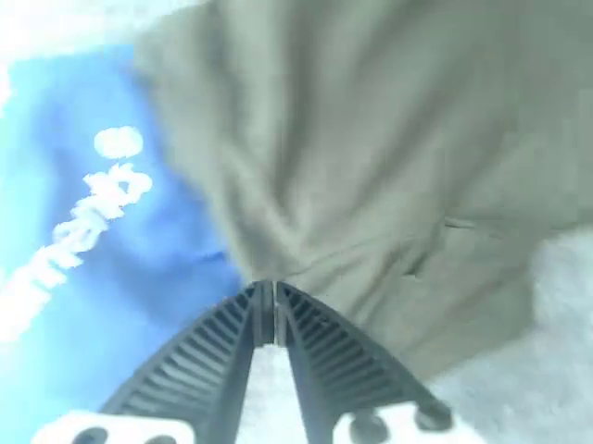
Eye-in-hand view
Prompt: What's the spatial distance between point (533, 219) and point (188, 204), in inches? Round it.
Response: Approximately 6 in.

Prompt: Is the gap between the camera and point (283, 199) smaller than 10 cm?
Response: no

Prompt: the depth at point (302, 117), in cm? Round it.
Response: Depth: 20 cm.

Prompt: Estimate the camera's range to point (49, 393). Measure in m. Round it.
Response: Somewhere near 0.16 m.

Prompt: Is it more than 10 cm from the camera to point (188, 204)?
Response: yes

